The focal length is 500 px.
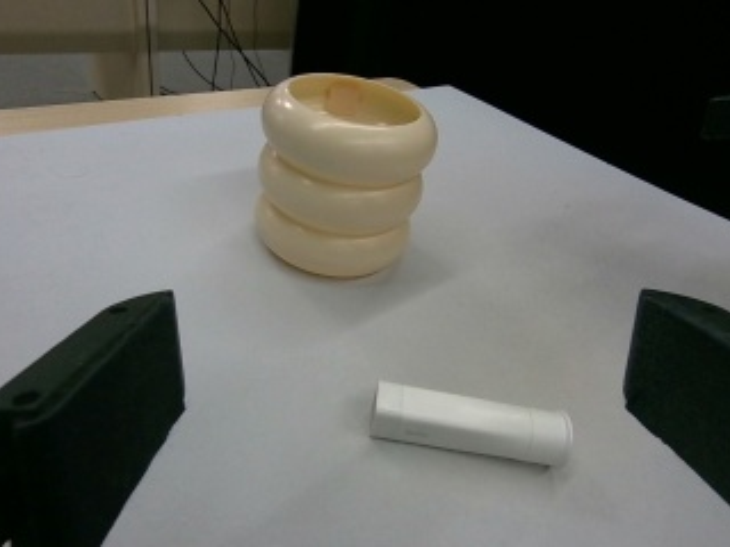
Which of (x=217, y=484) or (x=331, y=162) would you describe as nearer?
(x=217, y=484)

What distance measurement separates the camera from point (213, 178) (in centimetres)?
38.4

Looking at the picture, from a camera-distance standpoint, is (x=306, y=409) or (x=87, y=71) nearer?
(x=306, y=409)

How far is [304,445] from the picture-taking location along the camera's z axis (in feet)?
0.722

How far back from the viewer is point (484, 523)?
0.208 meters

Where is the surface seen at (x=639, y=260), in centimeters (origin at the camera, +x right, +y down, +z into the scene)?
(23.0, -1.1, 41.3)

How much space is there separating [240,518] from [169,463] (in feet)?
0.123

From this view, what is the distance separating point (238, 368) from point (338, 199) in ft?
0.350

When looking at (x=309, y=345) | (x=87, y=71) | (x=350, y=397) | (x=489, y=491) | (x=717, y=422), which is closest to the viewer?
(x=717, y=422)

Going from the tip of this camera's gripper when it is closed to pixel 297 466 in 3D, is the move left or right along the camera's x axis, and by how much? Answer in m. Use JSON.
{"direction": "left", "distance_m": 0.038}

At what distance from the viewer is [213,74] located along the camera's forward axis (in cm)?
182.8

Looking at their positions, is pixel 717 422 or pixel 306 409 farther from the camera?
pixel 306 409

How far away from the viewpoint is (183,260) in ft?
0.992

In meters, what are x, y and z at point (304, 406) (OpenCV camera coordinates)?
(-0.029, 0.064, 0.237)

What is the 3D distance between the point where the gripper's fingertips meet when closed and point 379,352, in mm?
164

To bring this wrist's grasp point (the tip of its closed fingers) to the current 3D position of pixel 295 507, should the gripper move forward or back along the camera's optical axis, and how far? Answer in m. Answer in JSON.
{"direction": "forward", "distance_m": 0.084}

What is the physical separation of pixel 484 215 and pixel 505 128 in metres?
0.239

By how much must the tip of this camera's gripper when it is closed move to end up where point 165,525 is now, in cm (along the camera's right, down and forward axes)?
(-8.4, 8.6, 6.9)

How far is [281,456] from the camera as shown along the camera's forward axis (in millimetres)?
214

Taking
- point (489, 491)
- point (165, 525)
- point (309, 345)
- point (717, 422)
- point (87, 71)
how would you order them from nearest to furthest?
point (717, 422)
point (165, 525)
point (489, 491)
point (309, 345)
point (87, 71)

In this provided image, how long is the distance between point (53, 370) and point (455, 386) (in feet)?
0.729

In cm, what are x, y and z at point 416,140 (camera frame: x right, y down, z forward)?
(2.9, -7.5, 28.0)

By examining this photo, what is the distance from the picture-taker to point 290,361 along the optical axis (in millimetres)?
257

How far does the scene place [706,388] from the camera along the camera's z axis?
2.82 inches

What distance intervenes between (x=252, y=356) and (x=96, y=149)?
247 millimetres

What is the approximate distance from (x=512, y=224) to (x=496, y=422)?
235mm

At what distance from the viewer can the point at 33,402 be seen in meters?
0.063
